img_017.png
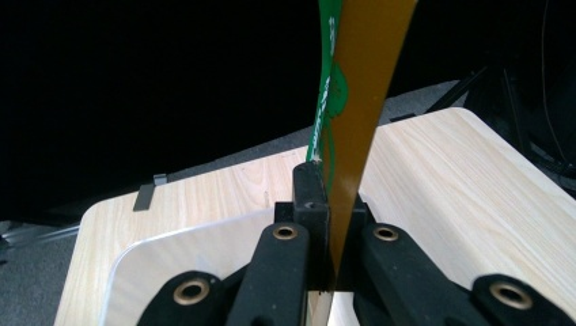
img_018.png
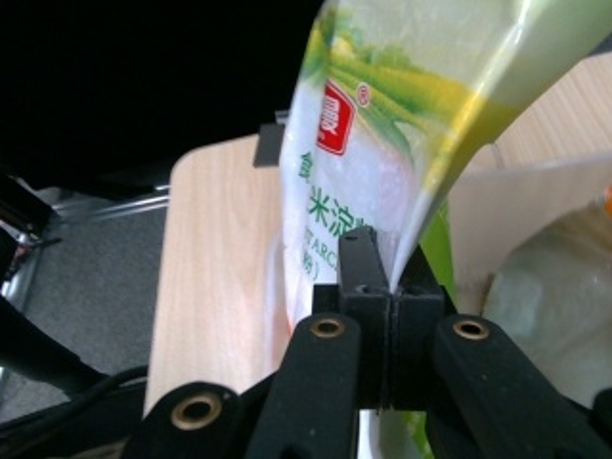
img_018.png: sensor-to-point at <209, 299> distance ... 11.2 inches
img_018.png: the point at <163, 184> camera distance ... 48.4 inches
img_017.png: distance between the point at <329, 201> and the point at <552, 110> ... 54.4 inches
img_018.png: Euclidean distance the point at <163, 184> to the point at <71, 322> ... 17.0 inches
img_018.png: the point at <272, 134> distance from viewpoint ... 13.7 inches
